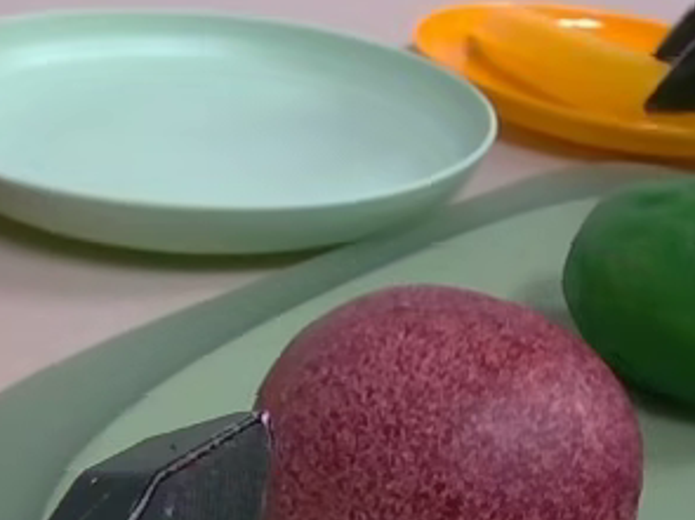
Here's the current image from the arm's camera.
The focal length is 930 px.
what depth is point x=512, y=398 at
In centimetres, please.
12.4 cm
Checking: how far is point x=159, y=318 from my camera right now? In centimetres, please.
24.1 cm
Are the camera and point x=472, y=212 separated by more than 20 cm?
yep
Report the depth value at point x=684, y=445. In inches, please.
8.0 in
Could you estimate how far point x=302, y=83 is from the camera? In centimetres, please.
39.9 cm
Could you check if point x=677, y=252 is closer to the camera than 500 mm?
yep
